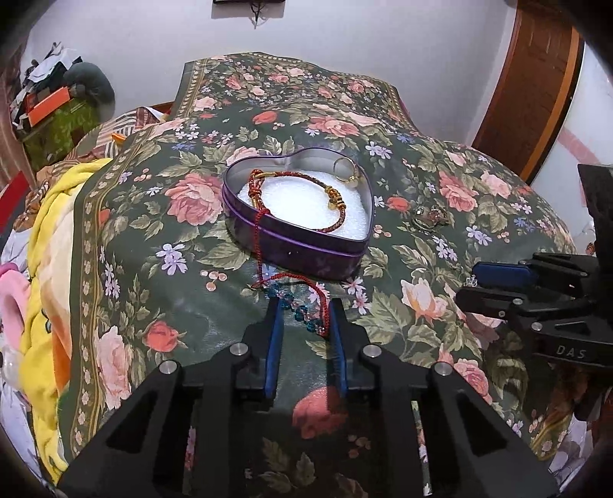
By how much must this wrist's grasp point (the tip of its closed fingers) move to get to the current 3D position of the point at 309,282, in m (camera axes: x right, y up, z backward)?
(0.002, 0.014, -0.006)

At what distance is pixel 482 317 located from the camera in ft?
0.434

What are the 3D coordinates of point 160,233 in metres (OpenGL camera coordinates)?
(-0.101, 0.010, -0.139)

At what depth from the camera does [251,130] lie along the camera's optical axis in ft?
0.739

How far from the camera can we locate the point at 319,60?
1.138 metres

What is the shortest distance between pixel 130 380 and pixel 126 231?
4.05 inches

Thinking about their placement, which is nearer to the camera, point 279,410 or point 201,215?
point 279,410

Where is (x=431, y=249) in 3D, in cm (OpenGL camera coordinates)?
(10.0, -0.2, -16.9)

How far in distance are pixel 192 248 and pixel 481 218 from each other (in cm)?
25.9

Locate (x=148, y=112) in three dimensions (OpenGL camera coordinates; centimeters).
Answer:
(-62.1, 52.7, -65.0)

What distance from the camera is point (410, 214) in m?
0.198

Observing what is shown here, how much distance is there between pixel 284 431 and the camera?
0.078 metres

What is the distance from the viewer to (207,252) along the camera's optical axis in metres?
0.136

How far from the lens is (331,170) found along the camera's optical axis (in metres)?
0.176

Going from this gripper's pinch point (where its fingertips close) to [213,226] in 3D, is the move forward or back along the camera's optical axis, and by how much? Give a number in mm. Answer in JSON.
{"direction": "forward", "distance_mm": 21}

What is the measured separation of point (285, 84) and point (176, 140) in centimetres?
52.3

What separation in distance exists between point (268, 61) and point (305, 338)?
824mm

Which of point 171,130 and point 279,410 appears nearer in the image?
point 279,410

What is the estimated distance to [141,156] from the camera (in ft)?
0.614

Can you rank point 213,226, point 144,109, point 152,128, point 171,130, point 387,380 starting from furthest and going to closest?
point 144,109, point 152,128, point 171,130, point 213,226, point 387,380

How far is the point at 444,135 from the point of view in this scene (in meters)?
1.747

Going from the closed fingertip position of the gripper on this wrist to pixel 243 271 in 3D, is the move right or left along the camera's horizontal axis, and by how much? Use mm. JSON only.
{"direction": "left", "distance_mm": 37}

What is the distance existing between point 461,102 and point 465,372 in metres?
2.299

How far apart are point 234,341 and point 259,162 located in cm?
11.7

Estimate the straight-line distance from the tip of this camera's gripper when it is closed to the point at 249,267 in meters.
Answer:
0.041

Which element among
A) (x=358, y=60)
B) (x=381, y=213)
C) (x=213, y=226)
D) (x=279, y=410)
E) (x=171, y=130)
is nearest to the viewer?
(x=279, y=410)
